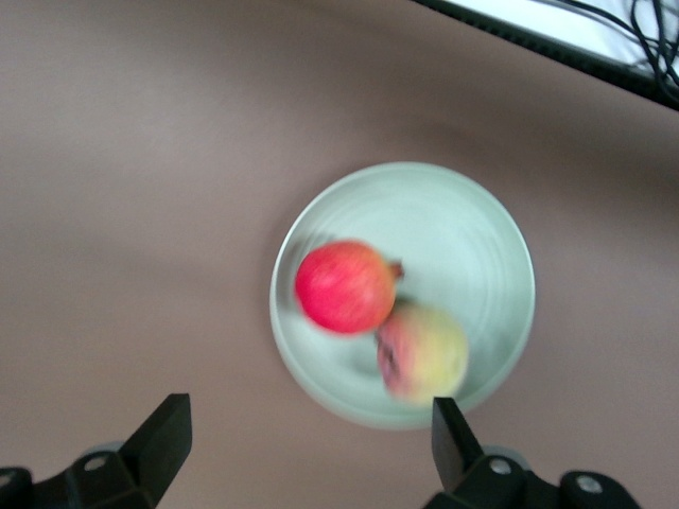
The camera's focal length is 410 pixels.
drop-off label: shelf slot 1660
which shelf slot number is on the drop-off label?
it's shelf slot 1660.
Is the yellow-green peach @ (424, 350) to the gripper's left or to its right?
right
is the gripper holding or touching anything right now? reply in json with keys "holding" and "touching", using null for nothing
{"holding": null, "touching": null}
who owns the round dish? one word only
unknown
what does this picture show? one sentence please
a robot's open black gripper is over a plain surface with a pale green round dish holding a red fruit and a yellowish one, and some dark cables are in the top corner.
